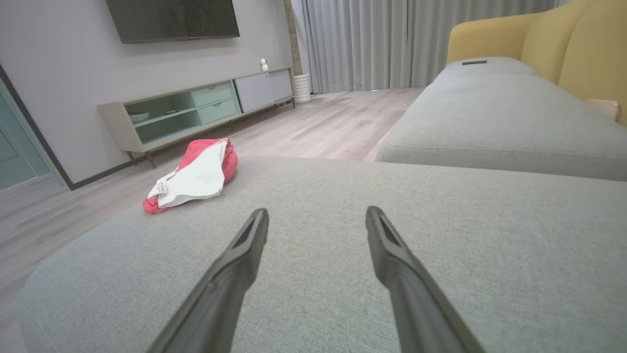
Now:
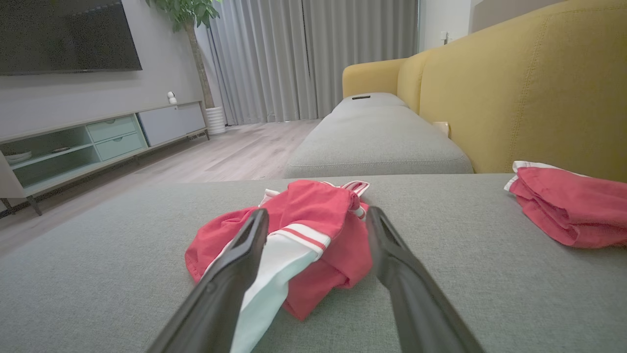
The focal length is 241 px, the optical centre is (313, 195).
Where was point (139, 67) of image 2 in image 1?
[237, 34]
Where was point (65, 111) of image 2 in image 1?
[176, 77]
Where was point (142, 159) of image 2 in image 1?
[235, 124]
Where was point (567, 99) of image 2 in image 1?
out of view
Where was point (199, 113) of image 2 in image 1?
[287, 80]
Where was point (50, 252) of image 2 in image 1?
[154, 219]
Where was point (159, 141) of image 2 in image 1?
[251, 108]
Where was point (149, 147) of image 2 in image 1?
[242, 113]
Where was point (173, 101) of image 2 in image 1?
[265, 68]
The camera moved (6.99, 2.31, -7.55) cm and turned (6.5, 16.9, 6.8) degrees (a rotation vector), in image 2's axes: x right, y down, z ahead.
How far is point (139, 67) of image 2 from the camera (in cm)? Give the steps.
In image 1: (237, 34)
Lens distortion: small
With the camera's turn undone = (237, 34) rotated by (-6.5, -16.9, -6.8) degrees = (137, 64)
Shift in y = 64 - 67 = -3 px, too small to triangulate
Estimated depth ~ 245.7 cm
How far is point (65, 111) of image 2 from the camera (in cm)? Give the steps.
In image 1: (176, 77)
Lens distortion: too large to triangulate
Estimated depth ~ 190.5 cm
